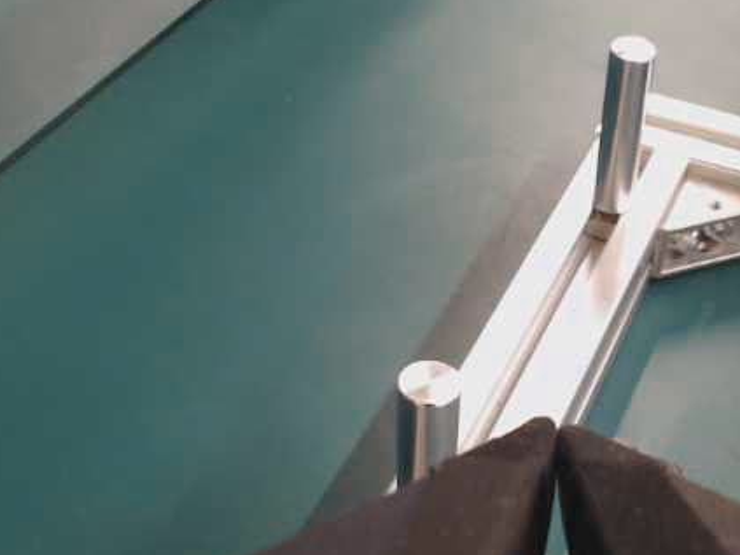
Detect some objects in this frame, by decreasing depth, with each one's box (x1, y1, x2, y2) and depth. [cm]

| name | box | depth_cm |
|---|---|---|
| silver metal cylinder | [593, 35, 656, 215] | 29.4 |
| silver metal cylinder | [397, 361, 462, 487] | 20.5 |

